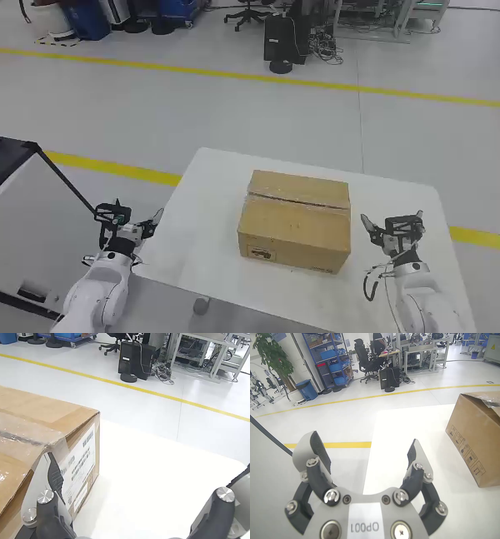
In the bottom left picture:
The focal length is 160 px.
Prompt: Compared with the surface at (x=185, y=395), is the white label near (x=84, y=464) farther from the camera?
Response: Nope.

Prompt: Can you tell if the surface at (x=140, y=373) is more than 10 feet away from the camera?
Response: Nope.

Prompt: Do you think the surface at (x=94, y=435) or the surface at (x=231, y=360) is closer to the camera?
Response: The surface at (x=94, y=435).

